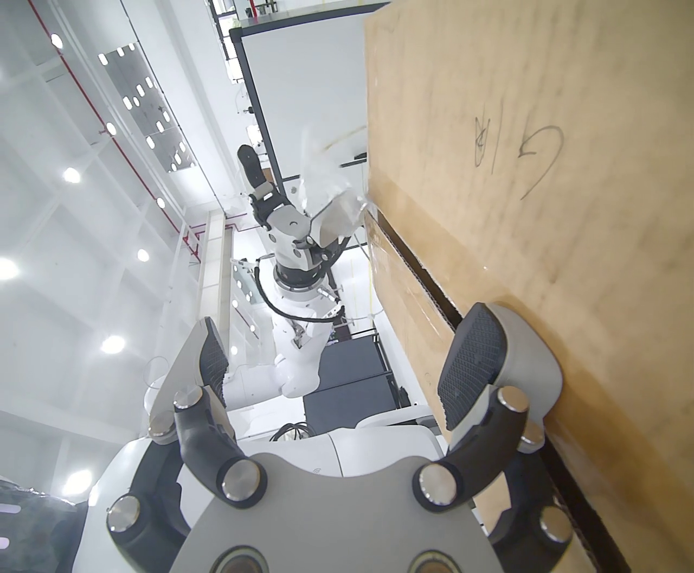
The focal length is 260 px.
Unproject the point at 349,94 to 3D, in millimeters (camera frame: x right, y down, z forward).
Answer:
(3, -502, 669)

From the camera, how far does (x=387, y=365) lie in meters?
2.461

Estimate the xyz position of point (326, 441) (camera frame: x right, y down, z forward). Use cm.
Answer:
(-4.0, 28.2, 48.1)

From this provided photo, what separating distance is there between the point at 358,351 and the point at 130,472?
88.74 inches

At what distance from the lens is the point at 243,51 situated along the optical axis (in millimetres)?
546

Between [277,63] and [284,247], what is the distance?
1.776 ft

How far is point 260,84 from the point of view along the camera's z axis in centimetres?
59.9

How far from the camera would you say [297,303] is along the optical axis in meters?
0.396

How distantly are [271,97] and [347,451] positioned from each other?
0.786m

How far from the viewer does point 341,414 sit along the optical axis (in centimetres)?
227.7

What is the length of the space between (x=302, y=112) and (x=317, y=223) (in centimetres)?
53.3

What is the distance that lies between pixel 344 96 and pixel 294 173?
0.244m

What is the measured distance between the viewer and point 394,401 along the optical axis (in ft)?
7.298

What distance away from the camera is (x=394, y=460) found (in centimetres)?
43.3

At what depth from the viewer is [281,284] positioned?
37.2cm

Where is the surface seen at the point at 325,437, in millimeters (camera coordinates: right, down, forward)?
(-43, 281, 496)

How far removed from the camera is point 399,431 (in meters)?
0.466
